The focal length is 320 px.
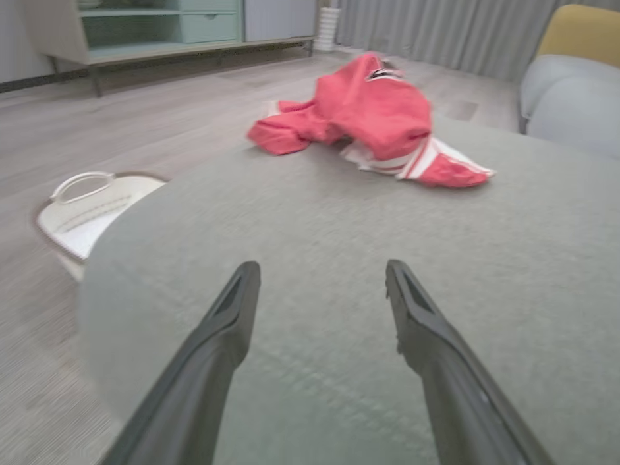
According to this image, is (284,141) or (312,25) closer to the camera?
(284,141)

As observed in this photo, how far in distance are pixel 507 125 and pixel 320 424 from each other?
2.117m

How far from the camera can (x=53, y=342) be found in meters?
0.555

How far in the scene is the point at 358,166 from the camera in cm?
29.3

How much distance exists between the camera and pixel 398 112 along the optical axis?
275 mm

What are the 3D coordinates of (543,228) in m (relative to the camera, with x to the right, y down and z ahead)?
(0.174, -0.003, 0.230)

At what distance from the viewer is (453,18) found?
3.104m

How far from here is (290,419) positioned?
151 mm

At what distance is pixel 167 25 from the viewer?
5.658 ft

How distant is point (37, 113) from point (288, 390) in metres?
1.723

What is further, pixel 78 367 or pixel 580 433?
pixel 78 367

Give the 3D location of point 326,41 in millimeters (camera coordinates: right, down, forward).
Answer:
(160, -1823, 3102)

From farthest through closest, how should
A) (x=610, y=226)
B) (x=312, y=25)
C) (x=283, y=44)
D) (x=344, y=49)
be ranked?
(x=344, y=49)
(x=283, y=44)
(x=312, y=25)
(x=610, y=226)

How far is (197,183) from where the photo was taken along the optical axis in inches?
11.09

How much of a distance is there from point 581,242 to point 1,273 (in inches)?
37.34

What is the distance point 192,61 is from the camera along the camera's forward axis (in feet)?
7.433

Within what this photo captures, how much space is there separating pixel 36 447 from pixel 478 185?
25.36 inches

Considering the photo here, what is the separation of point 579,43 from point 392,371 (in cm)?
298.6

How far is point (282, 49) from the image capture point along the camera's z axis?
298.3cm

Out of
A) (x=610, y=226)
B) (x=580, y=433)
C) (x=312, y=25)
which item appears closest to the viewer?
(x=580, y=433)

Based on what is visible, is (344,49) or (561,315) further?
(344,49)

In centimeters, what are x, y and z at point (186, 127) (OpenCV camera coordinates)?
(-50.3, -43.1, 135.0)

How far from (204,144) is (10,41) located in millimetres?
1086
